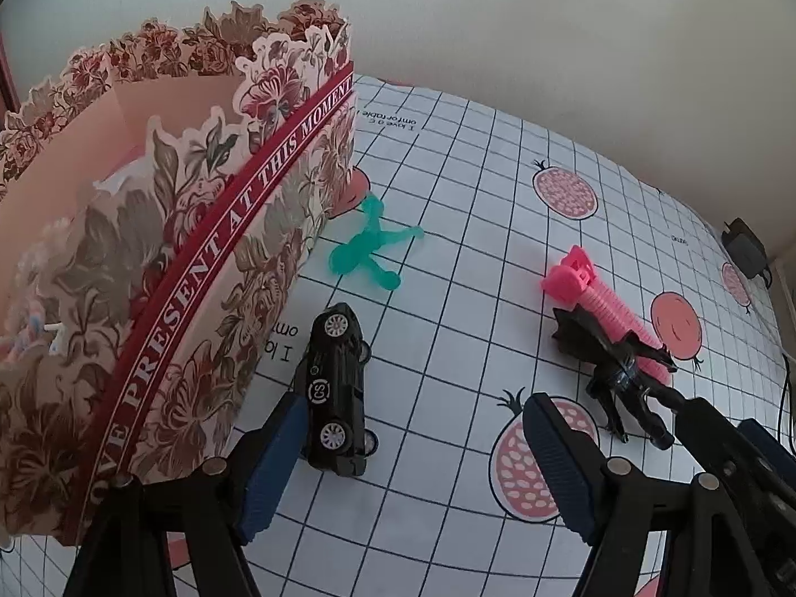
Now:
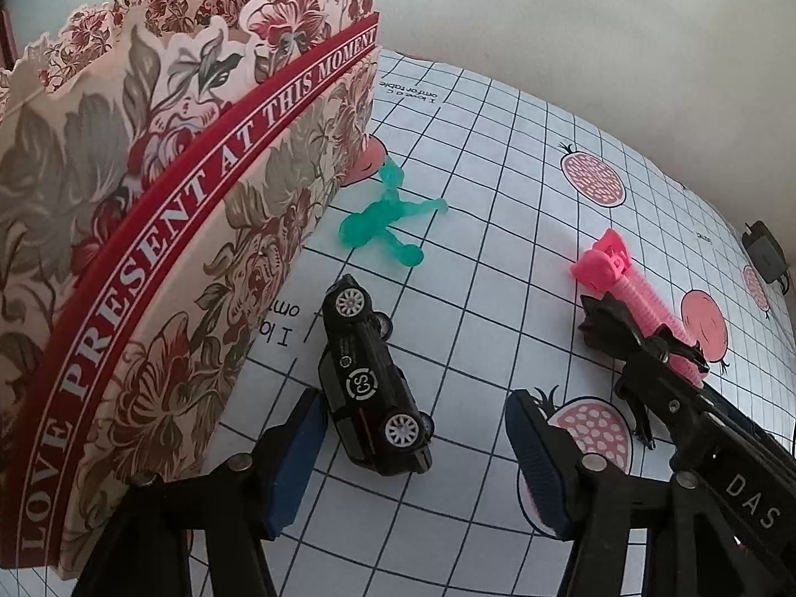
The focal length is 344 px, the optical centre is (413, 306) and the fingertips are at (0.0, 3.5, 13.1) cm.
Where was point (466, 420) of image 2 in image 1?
[442, 419]
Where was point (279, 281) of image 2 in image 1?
[280, 306]
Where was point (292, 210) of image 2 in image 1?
[287, 247]
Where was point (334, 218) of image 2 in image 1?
[324, 248]
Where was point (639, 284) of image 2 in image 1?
[604, 293]
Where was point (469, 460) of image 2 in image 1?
[444, 453]
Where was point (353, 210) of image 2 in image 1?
[340, 241]
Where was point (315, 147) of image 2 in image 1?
[303, 193]
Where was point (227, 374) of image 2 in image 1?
[240, 386]
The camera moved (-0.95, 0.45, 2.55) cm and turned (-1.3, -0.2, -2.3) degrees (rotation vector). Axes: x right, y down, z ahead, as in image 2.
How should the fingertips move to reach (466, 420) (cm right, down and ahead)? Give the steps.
Same point in image 1: (442, 419)
Lens distortion: too large to triangulate
Depth ≈ 13.2 cm
Right of the camera ≈ 2.1 cm
Down from the camera ≈ 4.6 cm
Offset = (right, down, depth) - fingertips = (2.1, 4.6, 13.2) - (0.0, 3.5, 13.1) = (2.1, 1.1, 0.1) cm
Between the fingers? maybe
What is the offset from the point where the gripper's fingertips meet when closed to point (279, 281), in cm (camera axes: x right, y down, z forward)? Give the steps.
Same point in image 1: (280, 306)
Lens distortion: too large to triangulate
Depth ≈ 13.7 cm
Right of the camera ≈ -5.6 cm
Down from the camera ≈ -1.1 cm
Offset = (right, down, depth) - fingertips = (-5.6, -1.1, 13.7) - (0.0, 3.5, 13.1) = (-5.6, -4.6, 0.6) cm
Between the fingers? no
